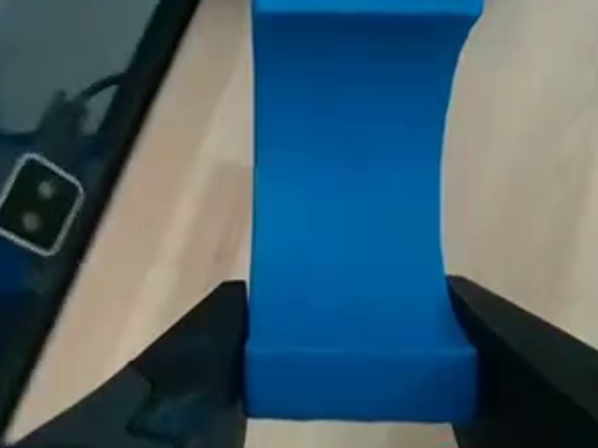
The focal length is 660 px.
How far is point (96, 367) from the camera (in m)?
0.322
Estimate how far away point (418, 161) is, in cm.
10.1
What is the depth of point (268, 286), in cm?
9.4
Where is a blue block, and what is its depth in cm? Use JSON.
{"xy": [359, 146], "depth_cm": 10.1}
